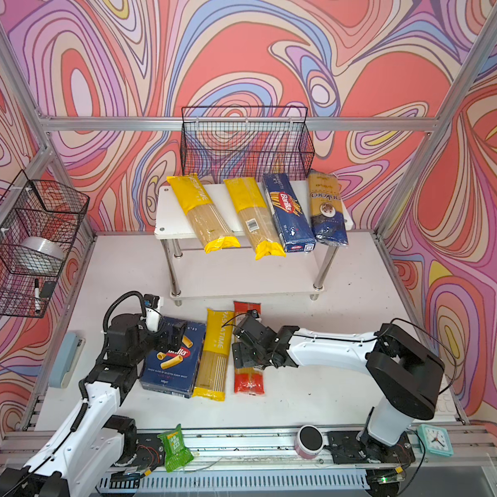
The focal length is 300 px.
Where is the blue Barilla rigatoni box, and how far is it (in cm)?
(175, 372), 80.8 cm
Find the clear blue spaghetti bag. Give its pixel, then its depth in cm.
(326, 214), 75.5 cm
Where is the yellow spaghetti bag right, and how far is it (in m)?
(257, 223), 0.724 m
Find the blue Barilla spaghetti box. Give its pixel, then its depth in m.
(297, 237), 0.693 m
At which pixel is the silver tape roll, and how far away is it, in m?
(37, 255), 0.706 m
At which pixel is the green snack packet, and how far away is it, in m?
(176, 454), 0.729 m
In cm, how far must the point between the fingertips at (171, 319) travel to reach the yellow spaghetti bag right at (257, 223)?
35.8
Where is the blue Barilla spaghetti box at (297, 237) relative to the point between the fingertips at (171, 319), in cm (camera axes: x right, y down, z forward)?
31.5, -21.4, -15.2
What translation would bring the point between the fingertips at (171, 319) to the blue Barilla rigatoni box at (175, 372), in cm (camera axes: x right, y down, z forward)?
1.7, 13.5, -3.7
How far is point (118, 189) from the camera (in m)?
1.124
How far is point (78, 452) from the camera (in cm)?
46.3
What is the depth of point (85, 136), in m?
0.957
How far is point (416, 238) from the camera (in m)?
1.069
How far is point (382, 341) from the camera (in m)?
0.508
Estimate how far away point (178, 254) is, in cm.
106.6
